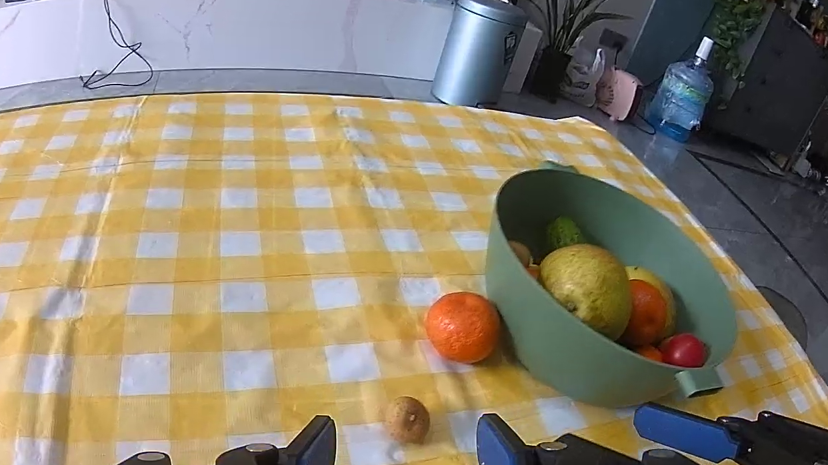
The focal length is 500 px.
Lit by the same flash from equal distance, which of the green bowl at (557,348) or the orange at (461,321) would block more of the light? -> the green bowl
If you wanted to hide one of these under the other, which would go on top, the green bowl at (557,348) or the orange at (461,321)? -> the green bowl
